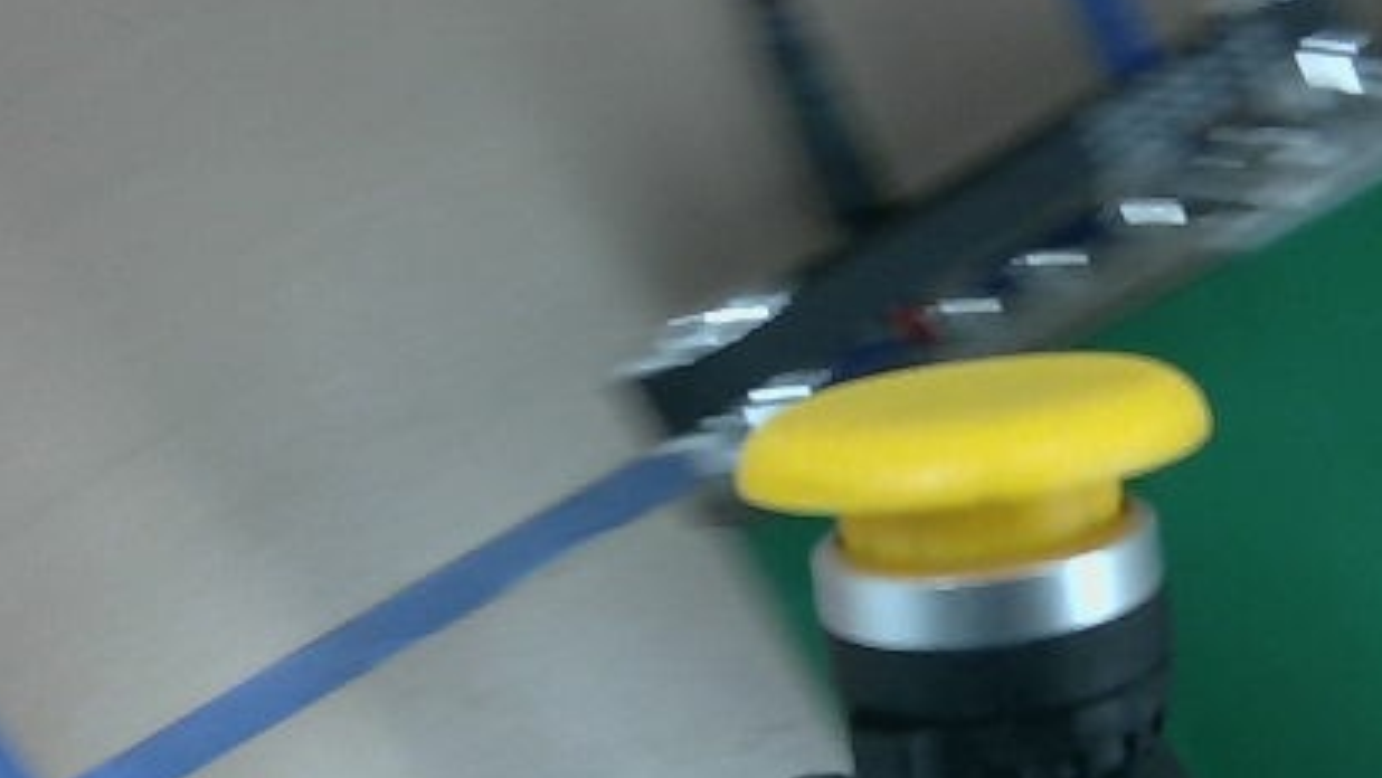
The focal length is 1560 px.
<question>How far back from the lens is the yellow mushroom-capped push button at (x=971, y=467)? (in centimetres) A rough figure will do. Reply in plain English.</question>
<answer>The z-distance from the camera to the yellow mushroom-capped push button at (x=971, y=467) is 13 cm.</answer>
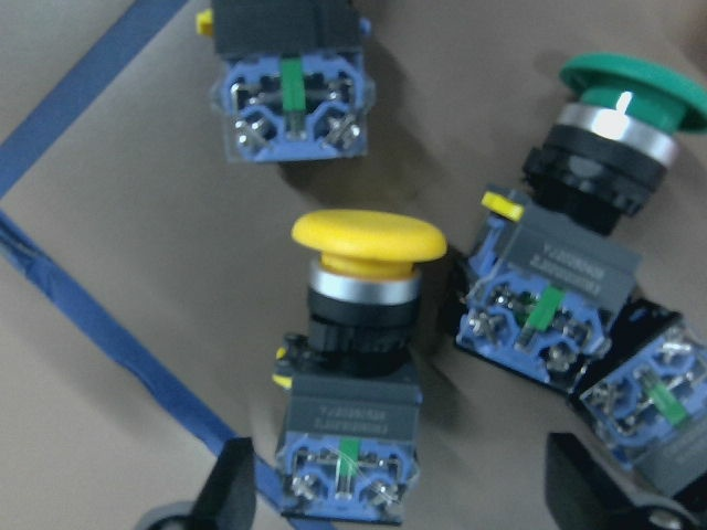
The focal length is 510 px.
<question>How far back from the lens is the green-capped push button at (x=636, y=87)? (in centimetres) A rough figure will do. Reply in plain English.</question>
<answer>The z-distance from the camera to the green-capped push button at (x=636, y=87) is 11 cm.</answer>
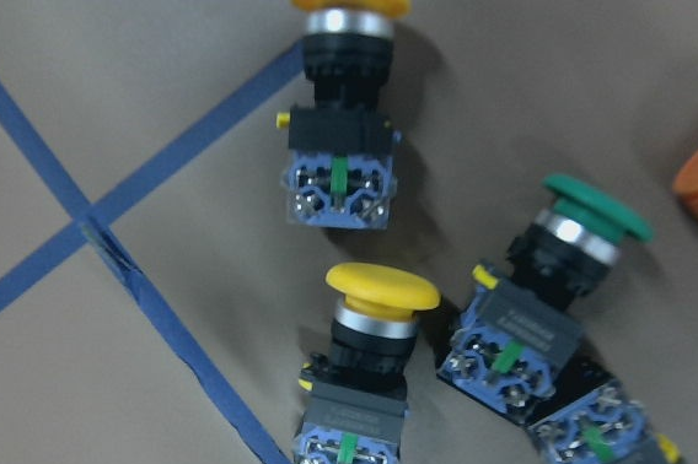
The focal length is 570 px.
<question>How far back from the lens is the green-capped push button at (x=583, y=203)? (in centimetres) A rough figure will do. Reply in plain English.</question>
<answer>The z-distance from the camera to the green-capped push button at (x=583, y=203) is 17 cm.</answer>
